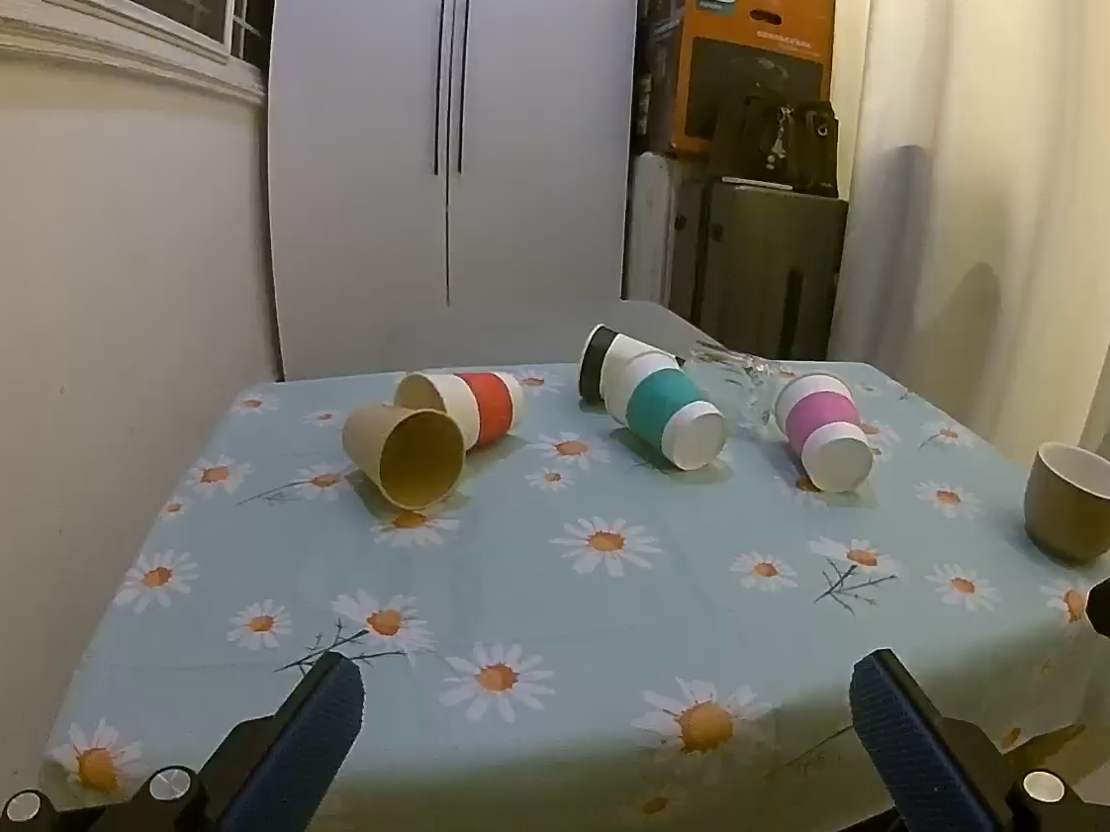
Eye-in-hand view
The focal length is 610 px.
Viewing this image upside down (turned, not mirrored), which side of the teal-banded cup at (654, 400) is the brown cup at (1082, 498) on, right or left? Answer: left
Moving the center of a region of interest from the brown cup at (1082, 498) over to the teal-banded cup at (654, 400), is the horizontal move to the right or left? Answer: left
